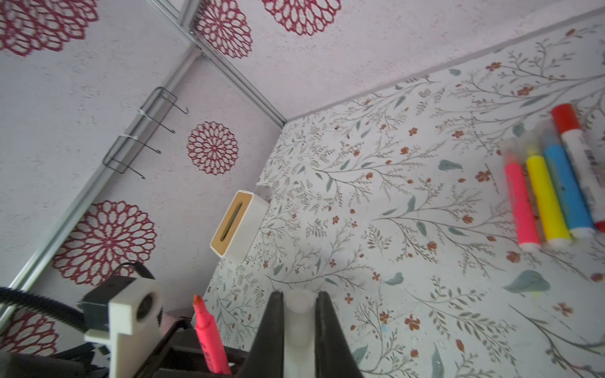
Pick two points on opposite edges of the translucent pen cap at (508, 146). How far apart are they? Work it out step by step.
Real span ≈ 3.5 cm
Endpoints: (506, 138), (514, 163)
Span in the image = sqrt((514 - 506)^2 + (163 - 138)^2) = 26 px
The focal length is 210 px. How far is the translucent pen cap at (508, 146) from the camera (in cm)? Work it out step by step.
Depth = focal length * real span / span in the image = 210 * 3.5 / 26 = 28.3 cm
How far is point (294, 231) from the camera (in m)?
0.49
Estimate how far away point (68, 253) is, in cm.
51.1
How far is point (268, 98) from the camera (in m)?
0.80
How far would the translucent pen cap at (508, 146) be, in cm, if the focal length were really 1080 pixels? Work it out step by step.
Depth = focal length * real span / span in the image = 1080 * 3.5 / 26 = 145.4 cm
